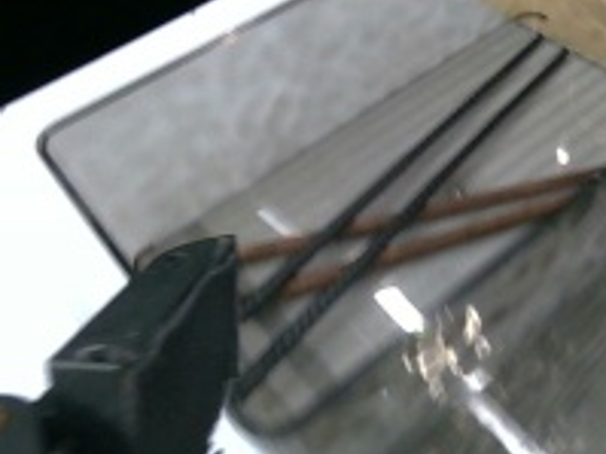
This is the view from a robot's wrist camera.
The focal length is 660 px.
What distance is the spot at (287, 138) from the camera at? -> 0.317 meters
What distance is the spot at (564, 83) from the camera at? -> 0.317 meters
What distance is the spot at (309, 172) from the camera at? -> 0.316 meters
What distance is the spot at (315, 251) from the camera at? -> 0.281 meters
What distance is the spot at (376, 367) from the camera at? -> 0.160 meters
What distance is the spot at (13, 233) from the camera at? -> 0.335 meters
